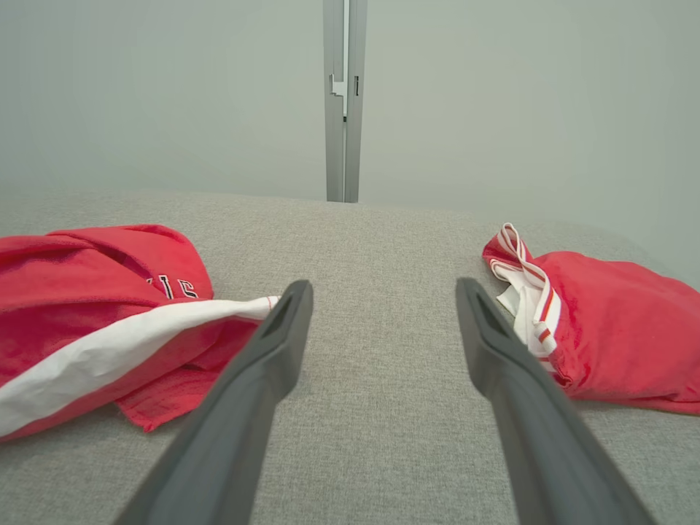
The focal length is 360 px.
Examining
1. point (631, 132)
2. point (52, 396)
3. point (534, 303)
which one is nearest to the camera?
point (52, 396)

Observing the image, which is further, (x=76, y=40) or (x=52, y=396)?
(x=76, y=40)

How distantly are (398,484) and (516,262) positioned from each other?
229 mm

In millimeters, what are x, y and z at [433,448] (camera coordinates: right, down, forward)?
(49, 108, 204)

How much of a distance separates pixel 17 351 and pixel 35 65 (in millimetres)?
721

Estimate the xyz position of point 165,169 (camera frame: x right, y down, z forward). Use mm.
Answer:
(-374, -189, 739)

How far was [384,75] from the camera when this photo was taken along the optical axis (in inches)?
24.06

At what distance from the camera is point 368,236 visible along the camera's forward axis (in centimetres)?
39.5

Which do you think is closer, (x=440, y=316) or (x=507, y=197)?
(x=440, y=316)

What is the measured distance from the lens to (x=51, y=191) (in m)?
0.472

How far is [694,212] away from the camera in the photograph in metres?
0.681

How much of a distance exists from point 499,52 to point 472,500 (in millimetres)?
639

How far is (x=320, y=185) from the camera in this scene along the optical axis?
2.401 feet

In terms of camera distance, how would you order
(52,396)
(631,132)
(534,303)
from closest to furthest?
1. (52,396)
2. (534,303)
3. (631,132)

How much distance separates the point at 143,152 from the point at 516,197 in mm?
752

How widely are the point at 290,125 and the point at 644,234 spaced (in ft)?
2.519

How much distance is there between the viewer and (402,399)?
228 millimetres

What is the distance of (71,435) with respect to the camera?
0.204m

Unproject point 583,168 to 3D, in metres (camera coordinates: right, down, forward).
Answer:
(0.448, -0.180, 0.653)

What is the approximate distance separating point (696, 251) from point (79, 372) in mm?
1064

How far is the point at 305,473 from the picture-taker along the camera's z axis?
7.58 inches

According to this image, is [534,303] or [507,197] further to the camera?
[507,197]

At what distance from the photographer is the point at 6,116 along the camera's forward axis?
0.703 m
